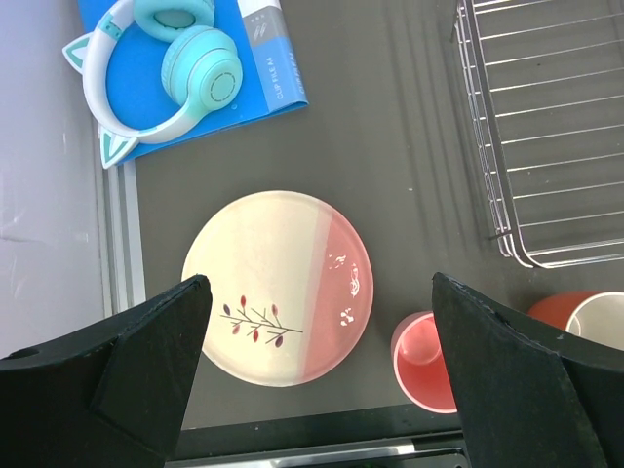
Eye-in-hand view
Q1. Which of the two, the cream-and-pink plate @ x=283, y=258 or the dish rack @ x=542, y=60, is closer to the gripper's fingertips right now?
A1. the cream-and-pink plate

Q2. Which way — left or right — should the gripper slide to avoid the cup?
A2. left

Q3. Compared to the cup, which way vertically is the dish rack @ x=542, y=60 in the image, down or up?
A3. up

